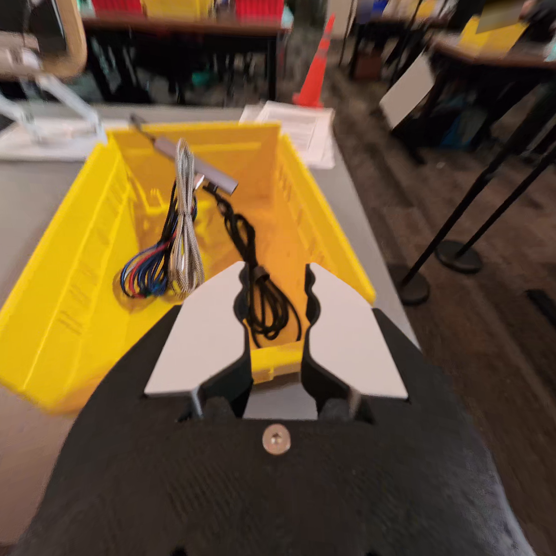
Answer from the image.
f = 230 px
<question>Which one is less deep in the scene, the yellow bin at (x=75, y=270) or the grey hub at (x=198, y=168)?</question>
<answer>the yellow bin</answer>
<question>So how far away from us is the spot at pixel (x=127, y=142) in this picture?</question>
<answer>11.1 inches</answer>
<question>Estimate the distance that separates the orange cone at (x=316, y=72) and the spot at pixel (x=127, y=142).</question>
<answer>116.5 inches</answer>
